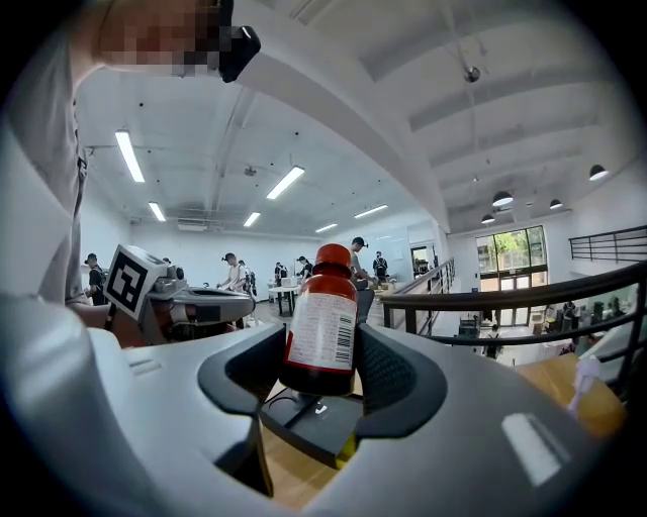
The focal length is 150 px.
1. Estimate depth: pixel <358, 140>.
1.045 m
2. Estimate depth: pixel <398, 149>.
1.274 m
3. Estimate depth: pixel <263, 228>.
5.897 m
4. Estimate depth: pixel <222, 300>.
0.164 m
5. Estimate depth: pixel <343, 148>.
3.084 m
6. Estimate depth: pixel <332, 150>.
3.119 m
